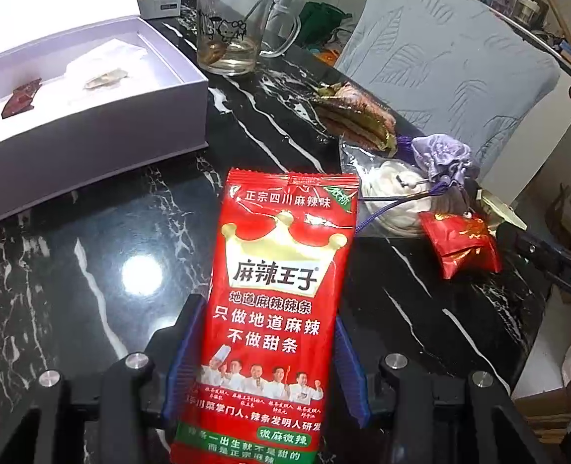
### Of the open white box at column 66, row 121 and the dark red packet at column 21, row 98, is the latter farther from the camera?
yep

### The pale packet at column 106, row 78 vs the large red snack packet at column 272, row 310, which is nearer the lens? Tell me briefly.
I'd say the large red snack packet.

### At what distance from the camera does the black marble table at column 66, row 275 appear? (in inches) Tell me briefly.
5.5 inches or so.

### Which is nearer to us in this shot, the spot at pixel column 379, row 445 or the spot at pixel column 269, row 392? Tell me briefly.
It's the spot at pixel column 269, row 392.

